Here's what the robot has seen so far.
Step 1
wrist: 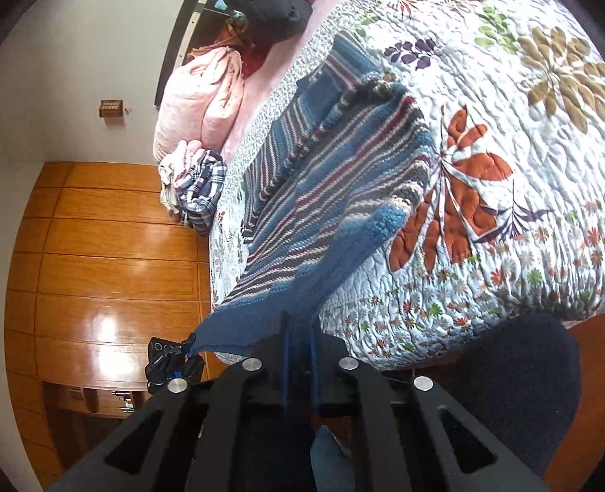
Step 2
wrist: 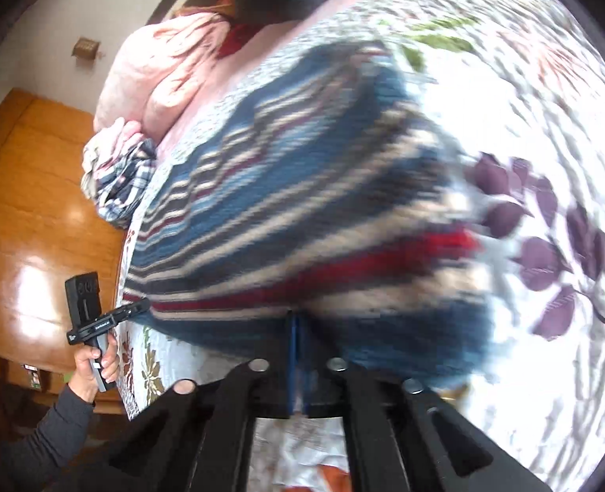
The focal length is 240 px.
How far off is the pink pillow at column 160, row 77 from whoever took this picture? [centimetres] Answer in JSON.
{"result_cm": 54.1}
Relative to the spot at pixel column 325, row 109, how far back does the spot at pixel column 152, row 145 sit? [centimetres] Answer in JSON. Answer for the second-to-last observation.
{"result_cm": 167.1}
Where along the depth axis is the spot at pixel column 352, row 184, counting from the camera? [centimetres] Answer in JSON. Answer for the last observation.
{"result_cm": 12.2}
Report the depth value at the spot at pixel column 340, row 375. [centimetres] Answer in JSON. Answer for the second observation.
{"result_cm": 7.1}
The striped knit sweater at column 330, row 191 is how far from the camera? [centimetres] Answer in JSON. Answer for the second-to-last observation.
{"result_cm": 33.8}
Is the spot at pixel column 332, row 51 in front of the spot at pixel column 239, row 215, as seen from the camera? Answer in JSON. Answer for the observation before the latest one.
{"result": true}
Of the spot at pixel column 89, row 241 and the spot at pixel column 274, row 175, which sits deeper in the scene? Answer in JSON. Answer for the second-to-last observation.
{"result": "spot at pixel column 89, row 241"}
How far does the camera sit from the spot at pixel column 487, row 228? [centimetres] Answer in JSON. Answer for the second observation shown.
{"result_cm": 7.2}
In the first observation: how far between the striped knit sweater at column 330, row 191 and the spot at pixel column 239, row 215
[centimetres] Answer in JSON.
{"result_cm": 47.7}
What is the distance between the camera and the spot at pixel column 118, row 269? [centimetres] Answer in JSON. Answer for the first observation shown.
{"result_cm": 166.5}
